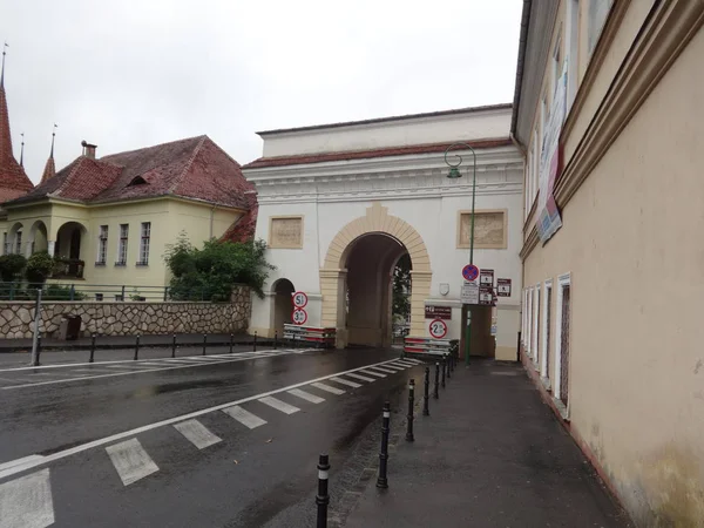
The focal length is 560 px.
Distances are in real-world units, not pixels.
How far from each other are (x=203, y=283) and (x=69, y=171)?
48.5 ft

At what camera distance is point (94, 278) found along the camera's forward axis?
111 ft

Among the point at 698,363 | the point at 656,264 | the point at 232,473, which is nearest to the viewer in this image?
the point at 698,363

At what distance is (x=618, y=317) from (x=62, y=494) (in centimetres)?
582

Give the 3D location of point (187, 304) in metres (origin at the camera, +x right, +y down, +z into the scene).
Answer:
(-7.53, 1.85, 25.36)

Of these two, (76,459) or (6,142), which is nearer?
(76,459)

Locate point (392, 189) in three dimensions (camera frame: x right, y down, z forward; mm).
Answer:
(1781, -3279, 24422)

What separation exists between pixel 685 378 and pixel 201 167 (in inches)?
1295

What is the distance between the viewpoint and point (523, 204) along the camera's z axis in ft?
70.7

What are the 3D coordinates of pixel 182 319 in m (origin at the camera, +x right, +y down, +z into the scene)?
(-7.69, 2.53, 25.17)

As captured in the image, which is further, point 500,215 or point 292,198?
point 292,198

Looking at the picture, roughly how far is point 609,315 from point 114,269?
31.5m

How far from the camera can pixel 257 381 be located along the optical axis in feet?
45.7

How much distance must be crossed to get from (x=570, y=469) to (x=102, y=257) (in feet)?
107

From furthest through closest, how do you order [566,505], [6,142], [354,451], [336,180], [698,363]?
1. [6,142]
2. [336,180]
3. [354,451]
4. [566,505]
5. [698,363]

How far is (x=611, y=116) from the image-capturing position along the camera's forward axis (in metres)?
5.61

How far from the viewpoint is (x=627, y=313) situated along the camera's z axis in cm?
518

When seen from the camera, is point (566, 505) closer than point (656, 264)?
No

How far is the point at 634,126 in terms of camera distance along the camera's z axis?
16.6 ft

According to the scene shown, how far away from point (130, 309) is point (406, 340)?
1148 cm

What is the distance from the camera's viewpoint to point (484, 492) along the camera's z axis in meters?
5.85

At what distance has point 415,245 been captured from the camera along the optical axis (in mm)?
24031

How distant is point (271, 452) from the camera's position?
7590 millimetres
